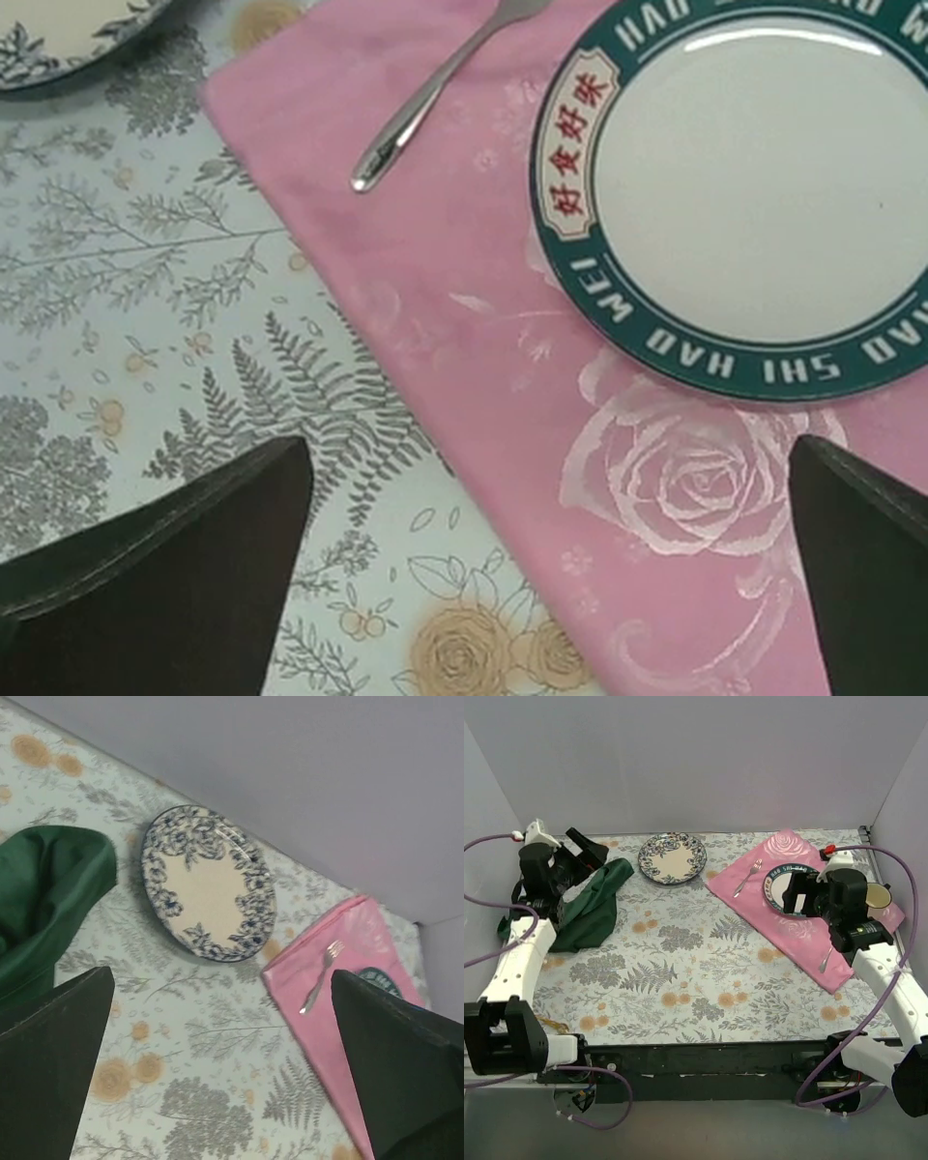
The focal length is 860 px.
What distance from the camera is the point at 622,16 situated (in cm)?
36.6

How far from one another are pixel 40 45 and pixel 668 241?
1.114 feet

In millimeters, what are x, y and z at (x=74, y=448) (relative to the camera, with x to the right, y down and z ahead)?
(-175, 45, 405)

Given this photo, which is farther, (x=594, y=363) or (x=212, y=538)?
(x=594, y=363)

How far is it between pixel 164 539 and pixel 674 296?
0.888ft

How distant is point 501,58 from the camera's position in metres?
0.394

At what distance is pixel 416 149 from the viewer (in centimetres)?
39.5

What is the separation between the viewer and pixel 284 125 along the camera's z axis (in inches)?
16.35

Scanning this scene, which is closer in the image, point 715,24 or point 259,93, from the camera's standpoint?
point 715,24

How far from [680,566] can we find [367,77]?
262 millimetres

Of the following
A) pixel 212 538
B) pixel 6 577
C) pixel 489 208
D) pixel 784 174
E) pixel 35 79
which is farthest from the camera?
pixel 35 79

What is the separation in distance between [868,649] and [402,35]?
36.6 cm

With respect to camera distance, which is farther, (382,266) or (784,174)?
(382,266)

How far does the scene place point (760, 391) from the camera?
314 millimetres

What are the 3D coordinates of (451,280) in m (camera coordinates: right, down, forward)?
(-0.005, -0.029, 0.374)

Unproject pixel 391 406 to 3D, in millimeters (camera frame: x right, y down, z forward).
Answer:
(-31, 25, 372)

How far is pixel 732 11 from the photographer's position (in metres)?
0.361

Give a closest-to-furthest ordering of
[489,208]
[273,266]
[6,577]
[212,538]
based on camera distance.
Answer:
[6,577] → [212,538] → [489,208] → [273,266]

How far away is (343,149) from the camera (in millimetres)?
404

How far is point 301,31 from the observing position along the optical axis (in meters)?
0.419

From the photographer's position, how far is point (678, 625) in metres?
0.315

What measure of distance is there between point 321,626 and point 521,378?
0.130 meters

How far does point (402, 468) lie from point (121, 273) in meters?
0.171
